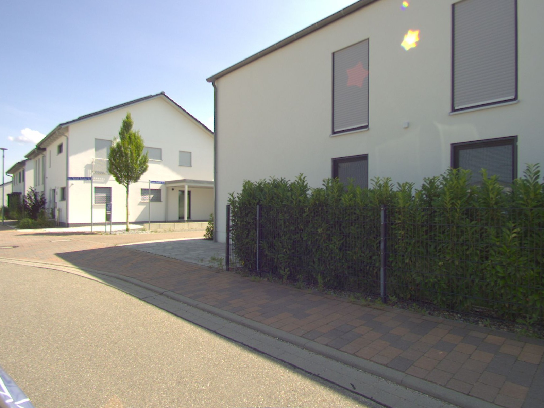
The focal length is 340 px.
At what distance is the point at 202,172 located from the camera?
26770 mm

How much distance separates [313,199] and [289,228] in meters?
0.68

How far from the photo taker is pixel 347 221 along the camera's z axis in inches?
209

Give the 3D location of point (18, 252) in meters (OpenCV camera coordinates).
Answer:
(-8.05, 1.50, 10.56)

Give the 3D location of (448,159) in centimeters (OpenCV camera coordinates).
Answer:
(345, -85, 673)

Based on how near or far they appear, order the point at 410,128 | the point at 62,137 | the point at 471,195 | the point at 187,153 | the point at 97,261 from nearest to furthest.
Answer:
the point at 471,195
the point at 410,128
the point at 97,261
the point at 62,137
the point at 187,153

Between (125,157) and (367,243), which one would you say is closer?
(367,243)

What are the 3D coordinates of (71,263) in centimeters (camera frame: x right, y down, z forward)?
(-520, 150, 867)

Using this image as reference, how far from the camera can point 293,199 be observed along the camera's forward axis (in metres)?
5.94

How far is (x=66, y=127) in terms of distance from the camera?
65.6ft

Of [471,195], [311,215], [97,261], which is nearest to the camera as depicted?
[471,195]

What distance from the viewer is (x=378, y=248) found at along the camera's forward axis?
4955 millimetres

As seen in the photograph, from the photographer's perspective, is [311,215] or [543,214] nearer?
[543,214]

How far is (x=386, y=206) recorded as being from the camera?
4.82m

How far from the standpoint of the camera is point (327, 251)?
5.40 m

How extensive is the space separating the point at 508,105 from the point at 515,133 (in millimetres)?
518

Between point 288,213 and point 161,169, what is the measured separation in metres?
20.5

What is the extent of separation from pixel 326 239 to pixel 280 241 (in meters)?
1.01

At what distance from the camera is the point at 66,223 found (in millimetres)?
20591

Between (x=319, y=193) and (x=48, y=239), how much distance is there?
552 inches

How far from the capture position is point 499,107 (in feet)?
20.1

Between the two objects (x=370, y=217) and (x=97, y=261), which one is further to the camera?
(x=97, y=261)

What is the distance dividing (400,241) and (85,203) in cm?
2121
